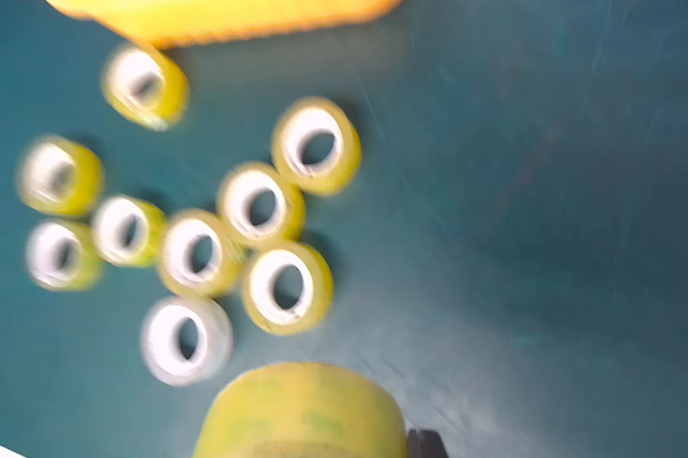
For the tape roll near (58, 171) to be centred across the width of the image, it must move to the right.
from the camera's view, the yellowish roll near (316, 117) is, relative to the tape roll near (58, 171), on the right.
